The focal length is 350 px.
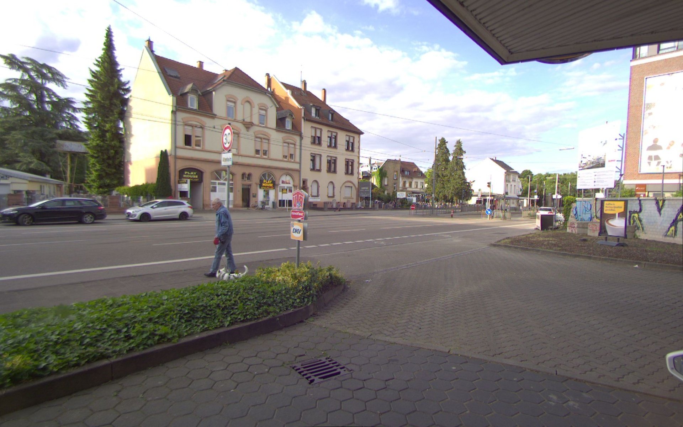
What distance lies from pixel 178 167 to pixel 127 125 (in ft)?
37.7

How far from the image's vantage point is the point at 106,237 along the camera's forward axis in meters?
13.0

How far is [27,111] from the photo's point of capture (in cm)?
6382

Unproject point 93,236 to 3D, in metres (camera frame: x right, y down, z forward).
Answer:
(-9.48, 0.75, 13.24)

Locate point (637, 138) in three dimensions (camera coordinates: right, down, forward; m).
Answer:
(27.10, -6.93, 32.39)

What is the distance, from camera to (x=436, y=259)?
34.0ft

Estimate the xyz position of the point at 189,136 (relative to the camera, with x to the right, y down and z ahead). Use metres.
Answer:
(-14.95, -7.44, 33.86)

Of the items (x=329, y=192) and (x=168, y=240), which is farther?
(x=329, y=192)

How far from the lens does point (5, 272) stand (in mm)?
7561

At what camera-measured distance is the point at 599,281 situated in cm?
696

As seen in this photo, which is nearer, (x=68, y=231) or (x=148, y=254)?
(x=148, y=254)

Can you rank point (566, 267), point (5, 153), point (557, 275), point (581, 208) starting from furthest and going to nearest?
point (5, 153) → point (581, 208) → point (566, 267) → point (557, 275)

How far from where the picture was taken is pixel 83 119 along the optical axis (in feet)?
125

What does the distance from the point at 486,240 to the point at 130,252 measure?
13032 mm

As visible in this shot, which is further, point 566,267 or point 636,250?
point 636,250

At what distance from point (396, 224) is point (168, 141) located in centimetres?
2290

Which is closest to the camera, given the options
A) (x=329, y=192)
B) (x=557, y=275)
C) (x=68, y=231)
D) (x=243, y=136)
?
(x=557, y=275)

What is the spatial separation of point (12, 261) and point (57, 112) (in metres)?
73.5

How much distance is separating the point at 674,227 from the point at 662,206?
106 cm

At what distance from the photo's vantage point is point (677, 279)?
6967 millimetres

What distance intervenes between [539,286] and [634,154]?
3524cm

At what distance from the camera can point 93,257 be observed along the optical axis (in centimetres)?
944

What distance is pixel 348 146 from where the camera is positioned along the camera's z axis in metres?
52.0
